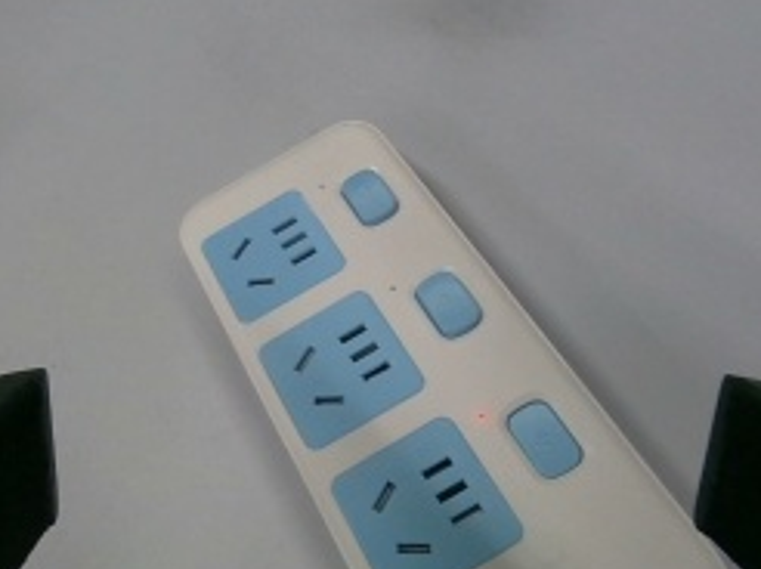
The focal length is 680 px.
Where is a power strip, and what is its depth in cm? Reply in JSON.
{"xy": [536, 567], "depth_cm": 14.6}
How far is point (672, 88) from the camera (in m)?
0.220
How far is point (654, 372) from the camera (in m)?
0.185
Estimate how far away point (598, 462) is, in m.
0.151
